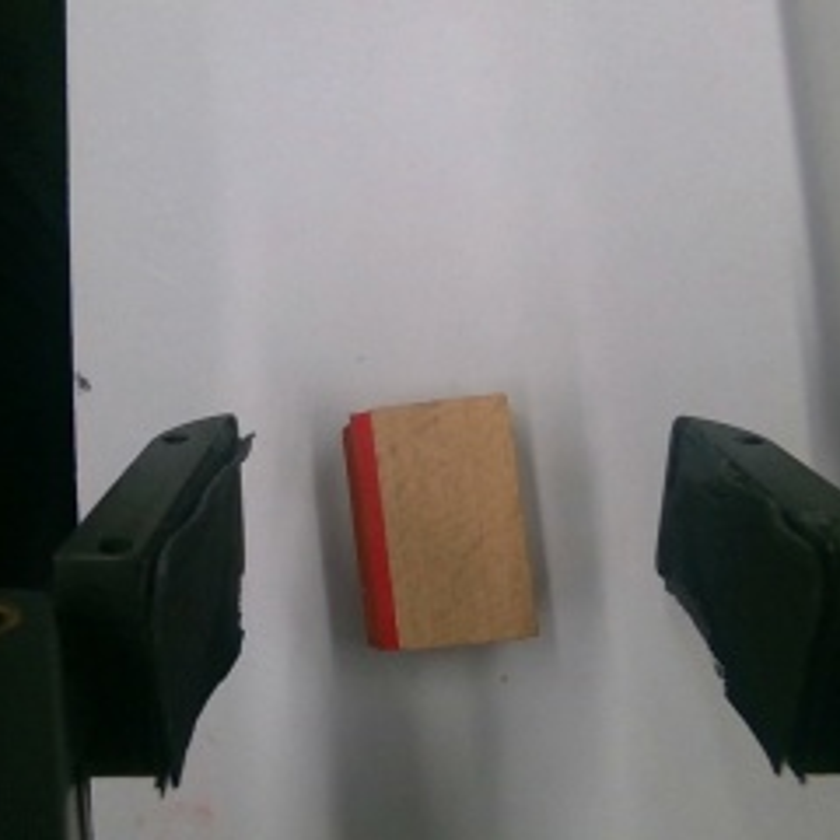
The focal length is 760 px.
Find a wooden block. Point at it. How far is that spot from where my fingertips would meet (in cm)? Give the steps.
Where the fingertips would meet: at (450, 464), depth ≈ 11.2 cm
Wooden block: at (432, 449), depth ≈ 11.1 cm
Ahead = object depth - fingertip depth = 11.1 - 11.2 = -0.1 cm
Right of the fingertips ≈ -0.3 cm
Down from the fingertips ≈ -0.2 cm
Distance = sqrt(ahead^2 + right^2 + down^2) = sqrt((-0.1)^2 + (-0.3)^2 + (-0.2)^2) = 0.4 cm
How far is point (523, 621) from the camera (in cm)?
10.9
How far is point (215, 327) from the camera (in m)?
0.131
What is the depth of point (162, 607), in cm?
6.7
